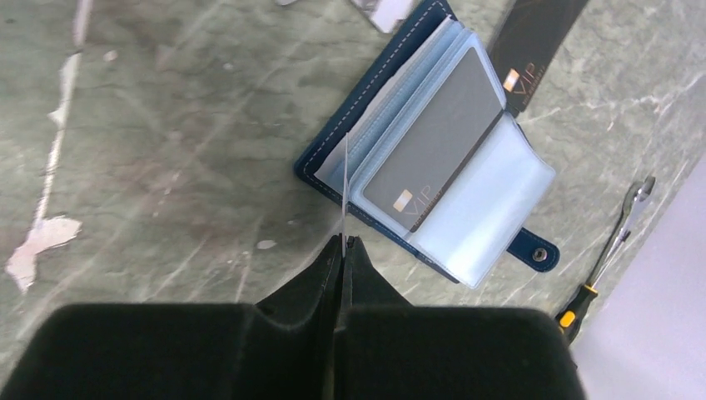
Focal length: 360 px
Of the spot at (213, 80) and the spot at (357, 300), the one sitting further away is the spot at (213, 80).
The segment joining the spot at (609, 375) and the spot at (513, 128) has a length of 50.2 cm.
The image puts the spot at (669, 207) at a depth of 49.1 cm.
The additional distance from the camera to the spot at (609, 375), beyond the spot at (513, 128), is 30.1 cm.
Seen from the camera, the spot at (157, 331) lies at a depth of 3.2 cm.
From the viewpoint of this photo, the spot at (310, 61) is 14.8 cm away.
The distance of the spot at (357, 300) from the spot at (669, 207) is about 59.2 cm.
